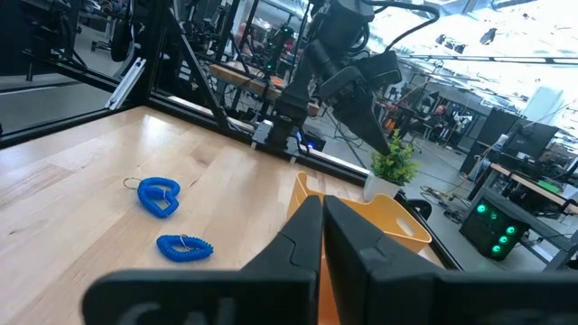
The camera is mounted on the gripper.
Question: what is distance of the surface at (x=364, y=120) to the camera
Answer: 40.6 cm.

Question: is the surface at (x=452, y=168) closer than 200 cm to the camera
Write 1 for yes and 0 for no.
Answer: 0

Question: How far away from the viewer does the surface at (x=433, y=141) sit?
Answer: 467.0 cm.

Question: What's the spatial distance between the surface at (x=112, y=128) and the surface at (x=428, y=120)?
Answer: 478.6 cm.

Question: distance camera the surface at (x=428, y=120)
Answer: 458.7 cm.

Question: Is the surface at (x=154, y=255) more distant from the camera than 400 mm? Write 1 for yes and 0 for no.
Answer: 0

